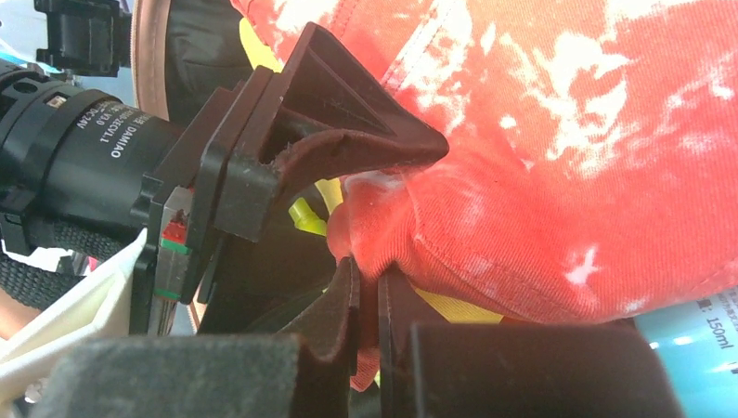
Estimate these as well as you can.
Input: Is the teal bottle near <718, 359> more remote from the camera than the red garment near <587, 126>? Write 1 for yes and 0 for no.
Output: 0
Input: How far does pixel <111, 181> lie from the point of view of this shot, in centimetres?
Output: ~13.1 centimetres
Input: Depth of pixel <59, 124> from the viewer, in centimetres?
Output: ~13.2 centimetres
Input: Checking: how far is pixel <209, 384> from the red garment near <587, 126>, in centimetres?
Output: ~13.0 centimetres
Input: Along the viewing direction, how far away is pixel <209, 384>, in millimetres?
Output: ~32 millimetres
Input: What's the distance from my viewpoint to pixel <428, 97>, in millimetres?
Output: ~168 millimetres
